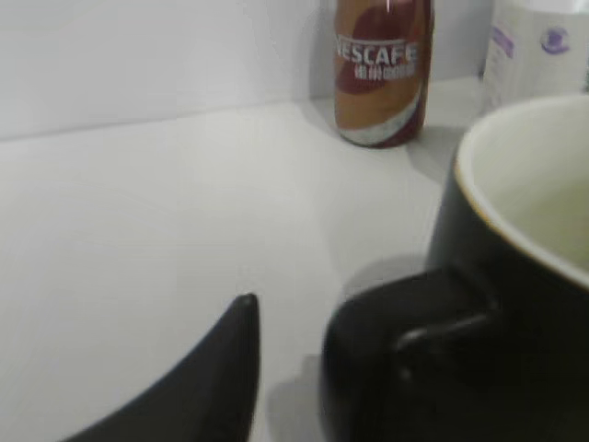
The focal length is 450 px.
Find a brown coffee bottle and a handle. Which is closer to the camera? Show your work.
Brown coffee bottle: at (383, 36), depth ≈ 24.1 cm
Handle: at (389, 364), depth ≈ 8.3 cm
Compare the depths: 8.3 < 24.1
Closer to the camera: handle
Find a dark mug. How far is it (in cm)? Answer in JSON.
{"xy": [467, 350], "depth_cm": 8.6}
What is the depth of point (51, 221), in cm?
24.0
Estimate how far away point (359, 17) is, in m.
0.24
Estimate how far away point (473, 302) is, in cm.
9.0
